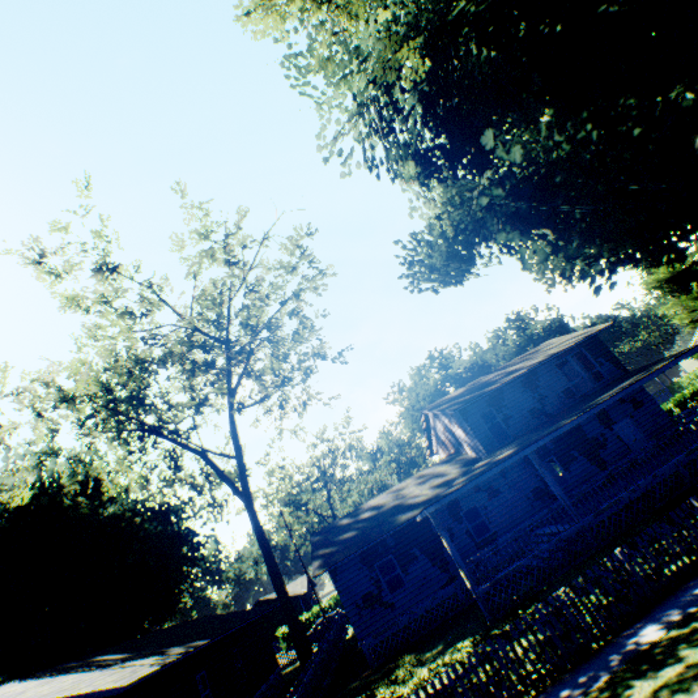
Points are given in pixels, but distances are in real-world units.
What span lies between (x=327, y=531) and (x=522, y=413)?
13246mm

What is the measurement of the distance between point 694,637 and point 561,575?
9186 mm

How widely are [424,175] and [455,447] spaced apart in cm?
1694

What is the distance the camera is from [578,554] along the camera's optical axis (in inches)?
628

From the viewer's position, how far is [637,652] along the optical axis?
8048mm

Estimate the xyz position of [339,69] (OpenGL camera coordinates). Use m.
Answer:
(-0.37, 11.84, -17.50)

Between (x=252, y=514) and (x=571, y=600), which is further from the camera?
(x=252, y=514)

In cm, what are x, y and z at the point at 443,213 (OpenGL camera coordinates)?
(522, 739, -2245)

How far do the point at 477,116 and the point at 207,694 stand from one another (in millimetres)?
28418

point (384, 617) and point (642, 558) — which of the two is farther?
point (384, 617)

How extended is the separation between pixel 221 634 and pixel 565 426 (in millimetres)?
18239

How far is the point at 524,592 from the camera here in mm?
16325

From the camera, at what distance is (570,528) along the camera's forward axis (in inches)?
640

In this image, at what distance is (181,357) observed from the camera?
3101 centimetres

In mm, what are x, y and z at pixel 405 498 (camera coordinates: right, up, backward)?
(3237, -8336, -23420)

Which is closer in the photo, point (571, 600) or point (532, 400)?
point (571, 600)

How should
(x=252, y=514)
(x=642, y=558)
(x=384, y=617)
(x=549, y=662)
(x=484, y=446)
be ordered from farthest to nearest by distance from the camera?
(x=252, y=514)
(x=484, y=446)
(x=384, y=617)
(x=642, y=558)
(x=549, y=662)

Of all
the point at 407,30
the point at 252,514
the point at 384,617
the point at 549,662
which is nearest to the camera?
the point at 549,662

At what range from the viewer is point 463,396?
25.2 m

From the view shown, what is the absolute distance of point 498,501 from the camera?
70.6 ft

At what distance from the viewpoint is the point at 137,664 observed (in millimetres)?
15485

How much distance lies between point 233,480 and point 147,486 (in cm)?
630

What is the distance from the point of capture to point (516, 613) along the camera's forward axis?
1451cm
